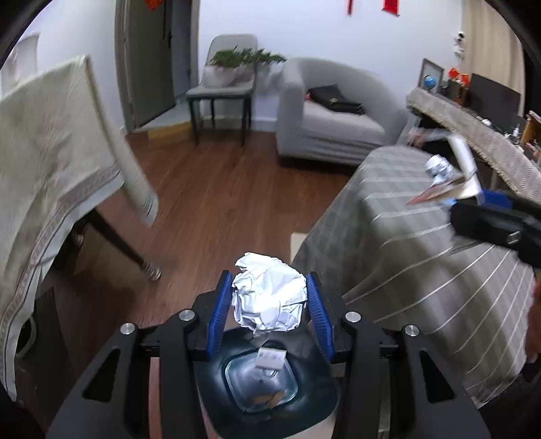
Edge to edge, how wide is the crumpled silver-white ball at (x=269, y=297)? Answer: About 4.0 cm.
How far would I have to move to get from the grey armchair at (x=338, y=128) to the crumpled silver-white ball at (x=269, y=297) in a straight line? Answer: About 106.4 cm.
